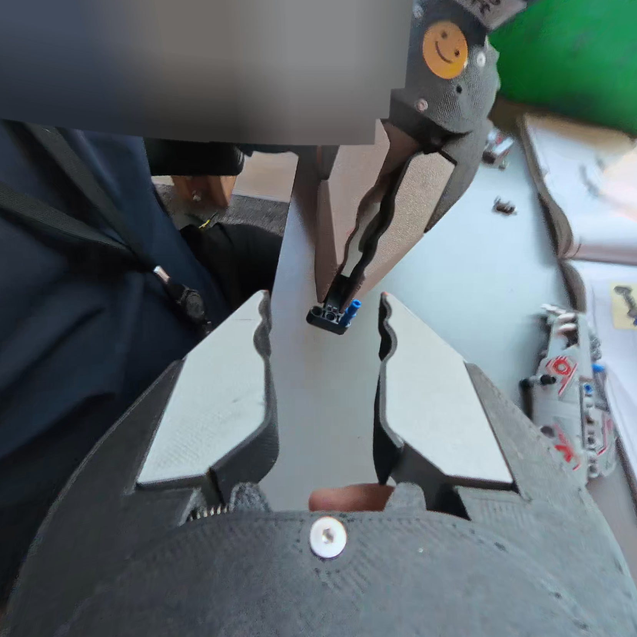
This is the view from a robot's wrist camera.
How much distance separates the camera from the spot at (322,387) in inches?
Roughly 7.8 inches.
What's the 3D distance the spot at (613,53) to the spot at (356,270) in inches?
Roughly 14.5 inches.
What's the range from the camera to the spot at (11,451) in inches?
Roughly 7.3 inches.
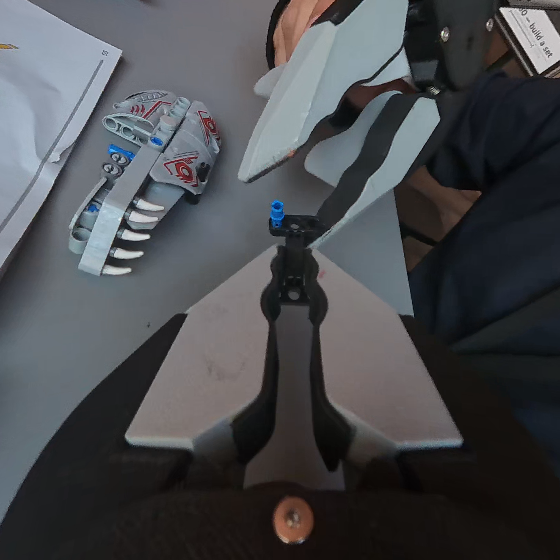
How much distance separates the camera from the spot at (311,311) in inches?
Roughly 4.3 inches.
What's the 3D distance the spot at (97,119) to the spot at (10,194) in inches?
Roughly 2.6 inches.
What's the range from the camera to the spot at (558,425) in inches?
Roughly 8.8 inches.
